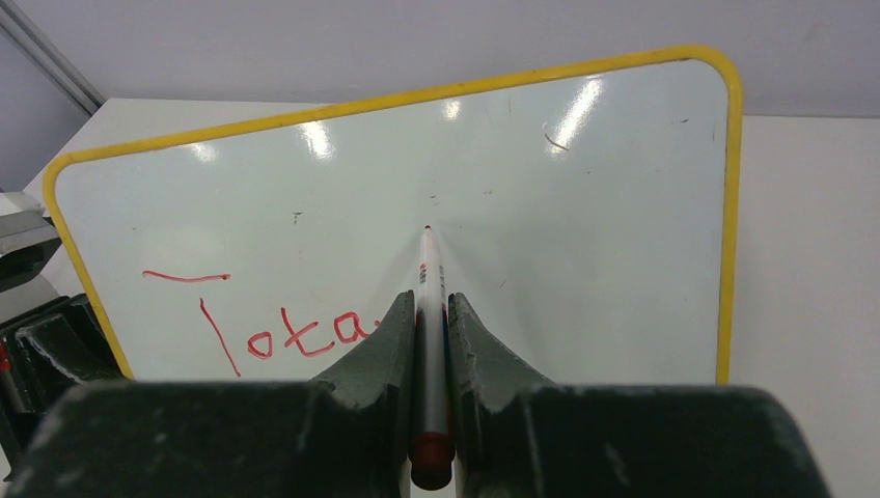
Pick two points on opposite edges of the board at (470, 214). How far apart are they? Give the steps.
True size ≈ 34.6 cm
Edges: (51, 214), (735, 214)
Apparent size = 735 - 51 = 684 px
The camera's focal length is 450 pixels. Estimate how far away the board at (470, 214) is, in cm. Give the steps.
Distance = focal length × true size / apparent size = 450 × 34.6 / 684 = 22.8 cm
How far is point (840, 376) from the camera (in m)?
0.338
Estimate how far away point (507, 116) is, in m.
0.200
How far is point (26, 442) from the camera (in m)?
0.256
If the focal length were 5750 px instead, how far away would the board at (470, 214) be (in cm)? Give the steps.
Distance = focal length × true size / apparent size = 5750 × 34.6 / 684 = 290.9 cm
